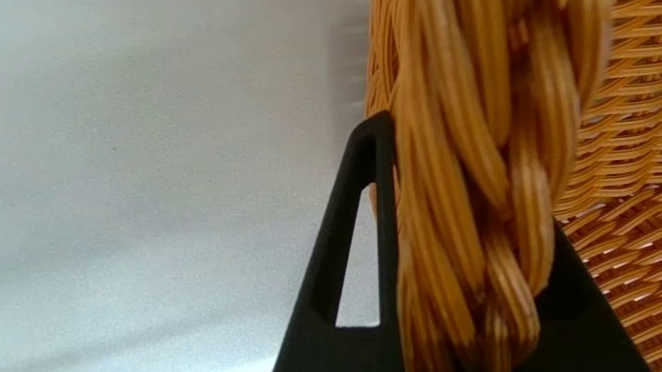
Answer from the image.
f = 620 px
I'm checking: the point at (210, 186) further than 0.08 m from the camera? Answer yes or no. Yes.
I'm checking: the point at (100, 40) further than 0.28 m from the camera? Answer yes or no. No.
I'm checking: the point at (32, 223) further than 0.31 m from the camera? Answer yes or no. No.
I'm checking: the point at (98, 234) further than 0.08 m from the camera? Answer yes or no. Yes.
I'm checking: the point at (57, 250) further than 0.08 m from the camera? Answer yes or no. Yes.
I'm checking: the point at (206, 344) further than 0.4 m from the camera? Answer yes or no. No.
